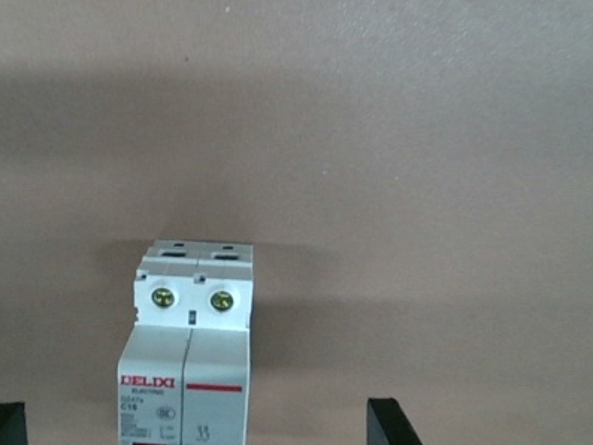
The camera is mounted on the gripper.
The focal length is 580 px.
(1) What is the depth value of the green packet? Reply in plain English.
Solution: There isn't a green packet in this view.
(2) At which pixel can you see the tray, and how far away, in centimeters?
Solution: I can't see the tray here.
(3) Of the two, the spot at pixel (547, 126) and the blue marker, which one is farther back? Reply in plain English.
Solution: I don't see the blue marker anywhere in the frame.
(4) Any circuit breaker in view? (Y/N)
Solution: Y
